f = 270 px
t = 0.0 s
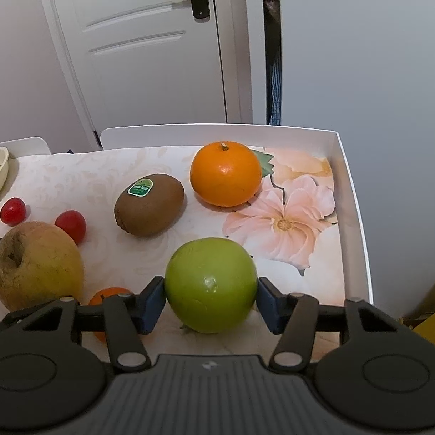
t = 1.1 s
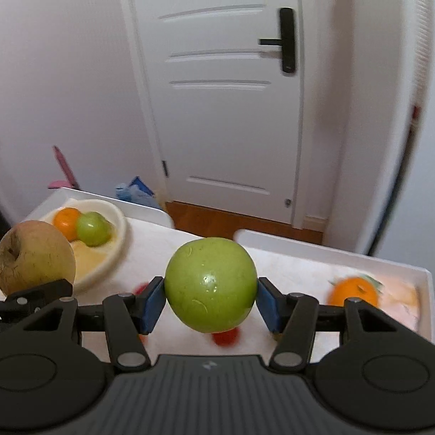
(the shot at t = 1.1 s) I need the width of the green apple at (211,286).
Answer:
Probably around 0.048 metres.
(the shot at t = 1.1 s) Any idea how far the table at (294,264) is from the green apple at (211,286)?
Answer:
Close to 0.245 metres.
